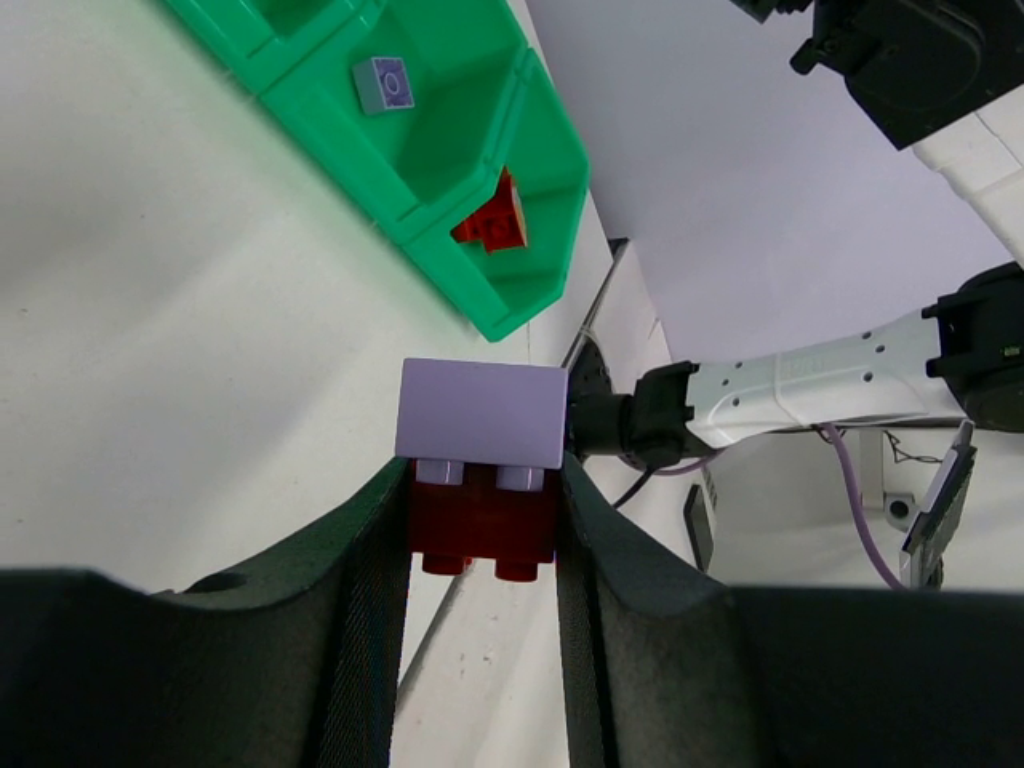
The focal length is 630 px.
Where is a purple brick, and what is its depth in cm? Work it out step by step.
Pixel: (482, 413)
Opposite edges: (397, 420), (564, 430)
Span in the image = sqrt((564 - 397)**2 + (430 - 420)**2) = 167 px
True span ~ 3.2 cm
Depth = focal length * true span / span in the image = 630 * 3.2 / 167 = 12.1 cm
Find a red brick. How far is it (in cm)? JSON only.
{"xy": [482, 525], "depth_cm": 12.5}
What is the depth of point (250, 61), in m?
0.308
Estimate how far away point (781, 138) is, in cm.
65.4
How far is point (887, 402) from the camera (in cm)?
44.4
